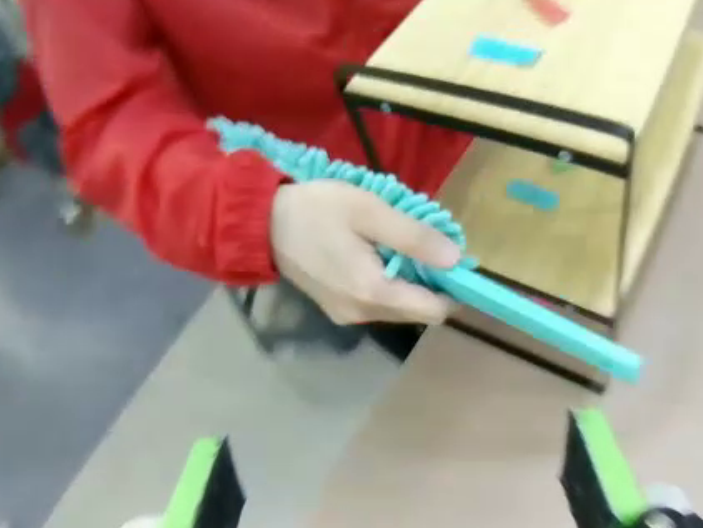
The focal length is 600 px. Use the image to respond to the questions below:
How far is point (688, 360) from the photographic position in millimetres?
551

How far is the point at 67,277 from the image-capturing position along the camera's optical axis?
89.88 inches

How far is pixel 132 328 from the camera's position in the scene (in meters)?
2.02

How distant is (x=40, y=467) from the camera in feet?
5.92

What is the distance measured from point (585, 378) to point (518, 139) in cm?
33.7

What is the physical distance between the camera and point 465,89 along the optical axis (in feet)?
1.19

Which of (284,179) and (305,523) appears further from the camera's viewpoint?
(305,523)

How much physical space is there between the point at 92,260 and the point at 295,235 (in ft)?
7.12

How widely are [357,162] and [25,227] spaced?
2433mm

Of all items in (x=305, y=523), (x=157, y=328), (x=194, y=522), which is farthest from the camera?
(x=157, y=328)

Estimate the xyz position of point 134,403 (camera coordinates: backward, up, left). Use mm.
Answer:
(-1834, -452, 700)

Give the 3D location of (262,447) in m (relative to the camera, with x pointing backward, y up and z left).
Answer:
(-1.617, -0.508, 0.247)

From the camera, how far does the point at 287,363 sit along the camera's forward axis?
1.75 meters

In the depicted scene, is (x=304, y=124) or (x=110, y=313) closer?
(x=304, y=124)

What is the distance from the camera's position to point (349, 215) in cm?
35.1

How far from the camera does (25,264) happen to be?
243.7 cm

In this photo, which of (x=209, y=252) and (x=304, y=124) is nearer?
(x=209, y=252)

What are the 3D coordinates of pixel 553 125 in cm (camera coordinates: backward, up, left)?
(-32.7, 7.9, -11.6)

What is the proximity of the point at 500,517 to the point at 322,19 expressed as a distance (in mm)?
539

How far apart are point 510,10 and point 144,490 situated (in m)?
1.68

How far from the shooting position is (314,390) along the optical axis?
166.7 centimetres

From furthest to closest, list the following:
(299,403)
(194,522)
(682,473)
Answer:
(299,403) → (682,473) → (194,522)

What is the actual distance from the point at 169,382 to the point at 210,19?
1488mm
